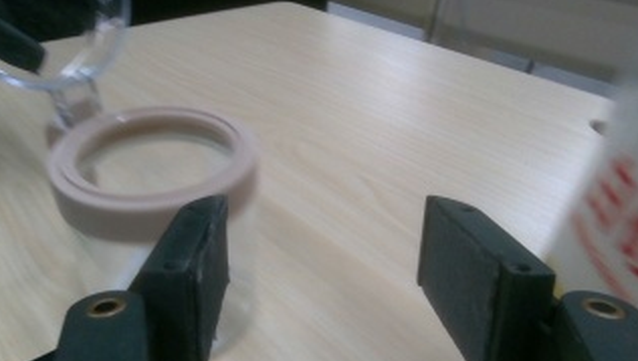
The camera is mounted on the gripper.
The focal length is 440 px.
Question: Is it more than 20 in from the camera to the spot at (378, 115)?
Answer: no

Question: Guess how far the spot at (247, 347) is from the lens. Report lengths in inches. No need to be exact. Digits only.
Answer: 8

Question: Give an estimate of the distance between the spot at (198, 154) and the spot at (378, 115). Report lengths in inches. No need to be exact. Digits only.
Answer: 10

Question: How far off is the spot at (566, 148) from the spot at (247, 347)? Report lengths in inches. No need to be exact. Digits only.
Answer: 13

